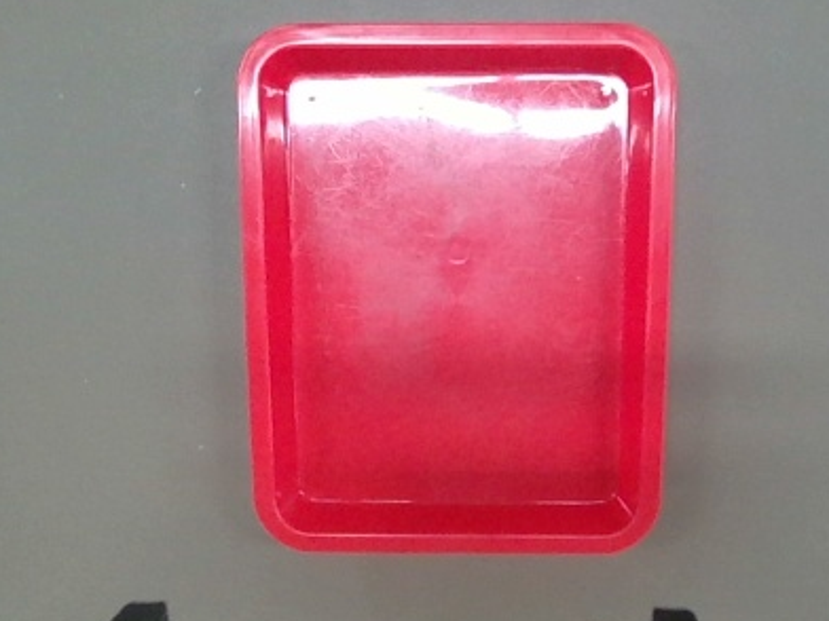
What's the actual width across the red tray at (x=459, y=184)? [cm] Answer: 26.2
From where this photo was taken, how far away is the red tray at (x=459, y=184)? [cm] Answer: 52.5
